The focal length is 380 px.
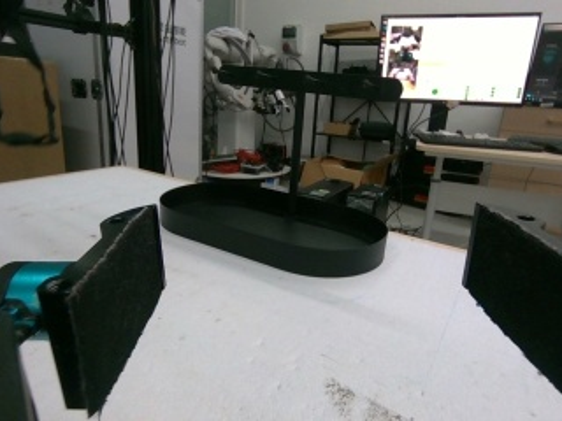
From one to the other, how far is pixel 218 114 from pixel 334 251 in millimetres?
3026

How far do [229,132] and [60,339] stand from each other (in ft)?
10.68

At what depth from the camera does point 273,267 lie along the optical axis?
38.3cm

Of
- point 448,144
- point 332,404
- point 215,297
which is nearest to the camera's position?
point 332,404

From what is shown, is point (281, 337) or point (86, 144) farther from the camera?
point (86, 144)

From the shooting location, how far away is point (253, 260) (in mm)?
394

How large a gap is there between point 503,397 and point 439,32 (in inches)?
66.14

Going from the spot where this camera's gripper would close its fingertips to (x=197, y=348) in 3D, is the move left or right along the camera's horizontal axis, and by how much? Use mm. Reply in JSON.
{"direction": "left", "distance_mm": 63}

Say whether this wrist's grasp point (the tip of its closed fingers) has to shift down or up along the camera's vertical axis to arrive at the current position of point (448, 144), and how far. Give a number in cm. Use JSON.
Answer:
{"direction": "up", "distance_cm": 25.2}

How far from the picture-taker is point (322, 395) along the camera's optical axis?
0.23 meters

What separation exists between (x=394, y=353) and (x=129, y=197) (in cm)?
46.0

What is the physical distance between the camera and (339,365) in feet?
0.83

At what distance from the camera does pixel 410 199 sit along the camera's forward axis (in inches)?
111.07

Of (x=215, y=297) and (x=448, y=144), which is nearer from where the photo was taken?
(x=215, y=297)

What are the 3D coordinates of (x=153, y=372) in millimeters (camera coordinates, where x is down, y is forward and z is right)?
(101, 234, -79)

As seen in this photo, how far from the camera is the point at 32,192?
1.896 ft

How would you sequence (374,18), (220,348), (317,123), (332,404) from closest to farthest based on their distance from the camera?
(332,404) < (220,348) < (374,18) < (317,123)

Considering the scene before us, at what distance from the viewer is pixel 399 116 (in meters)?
3.06

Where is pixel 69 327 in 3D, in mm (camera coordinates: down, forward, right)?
(19, 60, -34)

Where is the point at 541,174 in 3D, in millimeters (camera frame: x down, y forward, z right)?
(-199, 2127, 1443)

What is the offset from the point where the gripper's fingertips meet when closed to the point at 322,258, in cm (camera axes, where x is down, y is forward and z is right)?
(3.9, 25.1, 3.2)

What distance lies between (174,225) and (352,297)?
22.3 cm

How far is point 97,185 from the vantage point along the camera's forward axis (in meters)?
0.64

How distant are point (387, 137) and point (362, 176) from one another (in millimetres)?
548

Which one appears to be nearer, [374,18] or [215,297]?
[215,297]

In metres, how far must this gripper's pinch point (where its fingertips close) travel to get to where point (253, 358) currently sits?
0.17

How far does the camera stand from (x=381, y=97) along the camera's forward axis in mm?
398
